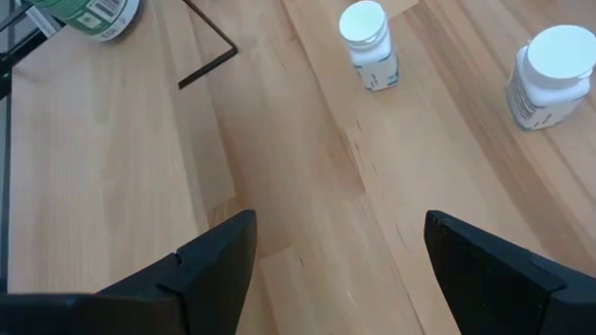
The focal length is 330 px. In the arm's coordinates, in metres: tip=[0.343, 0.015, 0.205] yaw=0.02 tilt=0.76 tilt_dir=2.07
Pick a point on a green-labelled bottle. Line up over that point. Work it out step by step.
Green-labelled bottle: pixel (84, 3)
Where the gripper would land: (421, 251)
Error right in the picture ~ -0.215 m
Error up in the picture ~ 0.185 m
Picture right, in the arm's axes = (cos(yaw), sin(yaw)) = (cos(0.02), sin(0.02)) = (1.000, 0.020)
Picture up, in the arm's axes = (-sin(yaw), cos(yaw)) = (-0.020, 1.000)
Move = error right * picture right + error up * picture up = -0.215 * (1.000, 0.020) + 0.185 * (-0.020, 1.000) = (-0.219, 0.181) m
Target = tip + move = (0.343, 0.015) + (-0.219, 0.181) = (0.124, 0.196) m
Distance to move = sqrt((-0.219)**2 + 0.181**2) = 0.284 m
Already lined up (within 0.02 m)? 0.284 >= 0.02, so no
